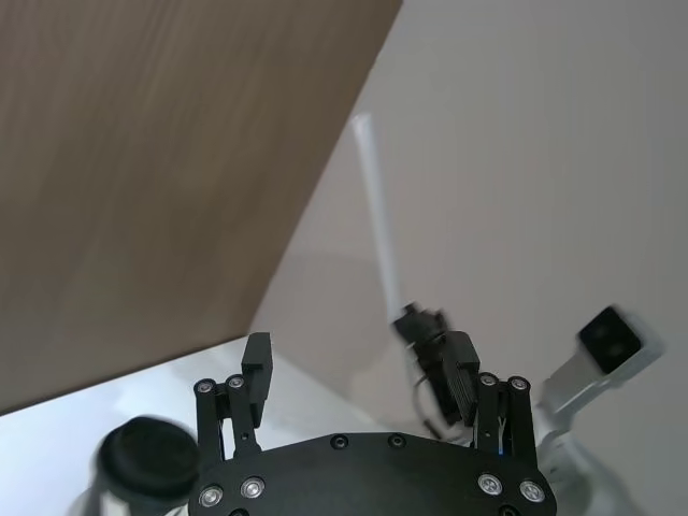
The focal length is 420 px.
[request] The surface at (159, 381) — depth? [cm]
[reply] 61.7 centimeters
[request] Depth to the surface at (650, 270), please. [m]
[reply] 0.617 meters
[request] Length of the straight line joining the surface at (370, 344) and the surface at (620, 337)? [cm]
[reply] 52.7 centimeters
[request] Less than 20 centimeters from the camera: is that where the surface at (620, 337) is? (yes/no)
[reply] No
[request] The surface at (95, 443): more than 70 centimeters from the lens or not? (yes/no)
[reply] No
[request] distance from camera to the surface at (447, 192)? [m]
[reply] 0.720 meters
